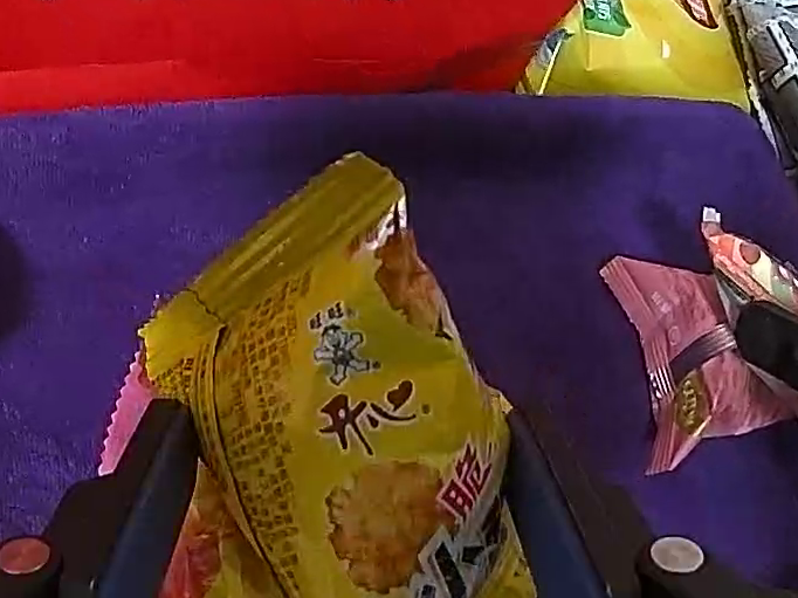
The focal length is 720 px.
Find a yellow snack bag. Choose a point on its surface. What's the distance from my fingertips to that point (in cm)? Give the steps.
Where the fingertips would meet: pixel (345, 421), depth ≈ 13.1 cm
Yellow snack bag: pixel (350, 426), depth ≈ 9.8 cm
Forward = object depth − fingertip depth = 9.8 − 13.1 = -3.3 cm
Right of the fingertips ≈ 0.1 cm
Down from the fingertips ≈ -0.8 cm
Total distance = √(forward² + right² + down²) = √((-3.3)² + 0.1² + (-0.8)²) = 3.4 cm
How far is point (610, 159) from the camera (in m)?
0.257
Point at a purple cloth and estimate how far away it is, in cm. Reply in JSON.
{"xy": [6, 258], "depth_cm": 19.0}
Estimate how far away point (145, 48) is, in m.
0.178
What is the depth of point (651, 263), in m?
0.234
